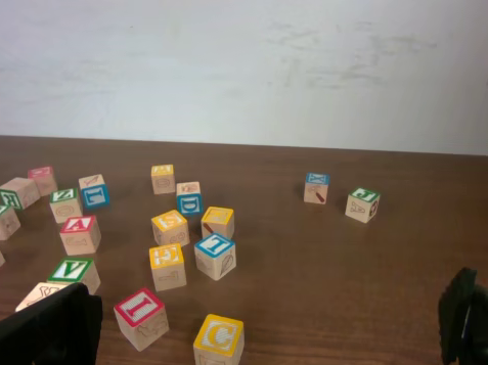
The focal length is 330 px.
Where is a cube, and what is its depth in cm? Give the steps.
Location: (141, 318)
Opposite edges: (121, 332), (163, 304)
Apparent span = √((163 − 121)² + (332 − 304)²) = 50 px
Actual span ≈ 4.0 cm
Distance from the camera = focal length × actual span ÷ apparent span = 330 × 4.0 ÷ 50 = 26.4 cm
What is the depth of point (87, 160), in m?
0.569
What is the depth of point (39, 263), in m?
0.350
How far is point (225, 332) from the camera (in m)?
0.245
